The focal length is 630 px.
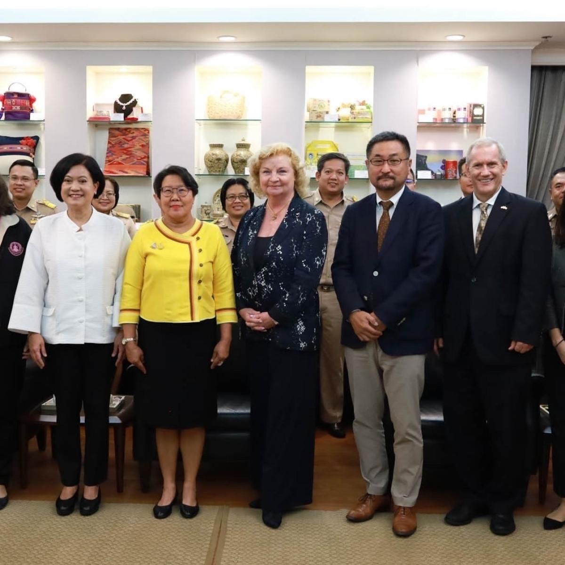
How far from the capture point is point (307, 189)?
2965mm

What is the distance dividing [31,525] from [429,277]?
2.06 metres

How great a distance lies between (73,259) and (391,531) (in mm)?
1860

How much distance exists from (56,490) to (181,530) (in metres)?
0.83

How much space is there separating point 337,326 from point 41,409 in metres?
1.83

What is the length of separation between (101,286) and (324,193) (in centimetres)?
181

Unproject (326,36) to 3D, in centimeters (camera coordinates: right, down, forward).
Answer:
(36, -200, 515)

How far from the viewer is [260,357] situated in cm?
290

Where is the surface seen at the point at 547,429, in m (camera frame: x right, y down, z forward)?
(1.29, 0.71, 3.08)

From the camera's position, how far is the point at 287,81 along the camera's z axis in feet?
17.7

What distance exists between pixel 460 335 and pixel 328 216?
5.35 ft

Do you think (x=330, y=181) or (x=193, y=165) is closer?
(x=330, y=181)

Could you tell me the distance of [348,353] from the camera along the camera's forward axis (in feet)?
9.54

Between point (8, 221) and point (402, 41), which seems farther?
point (402, 41)

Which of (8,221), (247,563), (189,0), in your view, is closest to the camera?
(247,563)

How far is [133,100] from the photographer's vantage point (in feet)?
18.4

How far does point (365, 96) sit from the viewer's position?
5.68 meters

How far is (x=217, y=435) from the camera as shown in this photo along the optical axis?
3.19m

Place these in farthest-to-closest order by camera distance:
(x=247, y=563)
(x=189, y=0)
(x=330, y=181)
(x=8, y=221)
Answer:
(x=189, y=0) > (x=330, y=181) > (x=8, y=221) > (x=247, y=563)

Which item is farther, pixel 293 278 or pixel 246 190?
pixel 246 190

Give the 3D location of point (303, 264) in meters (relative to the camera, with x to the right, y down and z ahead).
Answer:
(0.09, -0.08, 2.77)

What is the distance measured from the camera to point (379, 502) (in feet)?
9.62

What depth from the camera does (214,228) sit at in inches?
115
